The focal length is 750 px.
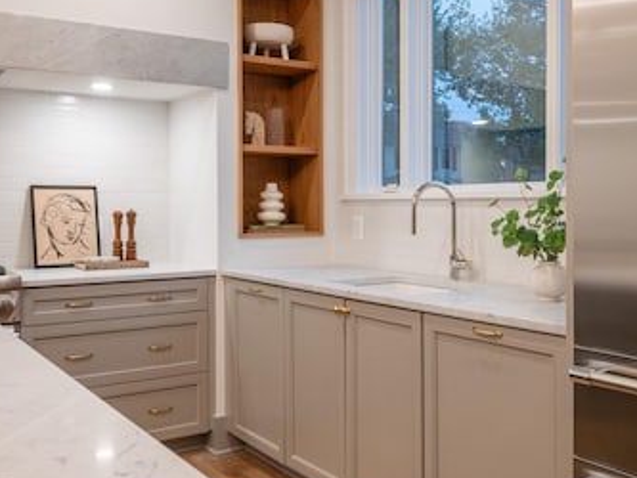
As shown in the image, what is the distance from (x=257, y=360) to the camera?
11.7ft

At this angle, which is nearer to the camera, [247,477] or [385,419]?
[385,419]

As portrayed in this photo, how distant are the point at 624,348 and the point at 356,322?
4.15 feet

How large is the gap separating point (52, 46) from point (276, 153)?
1241 millimetres

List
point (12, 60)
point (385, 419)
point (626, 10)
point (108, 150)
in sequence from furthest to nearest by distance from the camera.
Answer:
point (108, 150), point (12, 60), point (385, 419), point (626, 10)

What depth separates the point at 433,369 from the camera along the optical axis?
248cm

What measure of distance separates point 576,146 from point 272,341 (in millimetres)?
1940

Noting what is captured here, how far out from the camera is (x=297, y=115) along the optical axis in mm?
4316

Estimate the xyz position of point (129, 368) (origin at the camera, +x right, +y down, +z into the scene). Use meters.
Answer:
(-0.87, 0.60, 3.59)

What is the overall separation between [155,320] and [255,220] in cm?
83

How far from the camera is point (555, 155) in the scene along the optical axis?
9.09ft

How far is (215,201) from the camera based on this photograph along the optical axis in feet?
12.5

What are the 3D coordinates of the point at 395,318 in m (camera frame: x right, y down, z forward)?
(0.27, 0.28, 2.64)

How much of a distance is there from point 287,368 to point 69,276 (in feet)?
3.55

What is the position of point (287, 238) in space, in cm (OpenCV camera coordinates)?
(-16, -1, 406)

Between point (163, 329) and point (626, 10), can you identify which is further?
point (163, 329)

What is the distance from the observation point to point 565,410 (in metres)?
1.97

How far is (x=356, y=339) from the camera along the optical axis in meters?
2.85

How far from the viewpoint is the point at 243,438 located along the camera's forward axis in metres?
3.73

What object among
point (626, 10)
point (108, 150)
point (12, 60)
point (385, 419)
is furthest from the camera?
point (108, 150)

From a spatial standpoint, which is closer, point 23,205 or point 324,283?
point 324,283

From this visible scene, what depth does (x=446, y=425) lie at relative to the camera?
2.43 m

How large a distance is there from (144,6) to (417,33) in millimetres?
1340
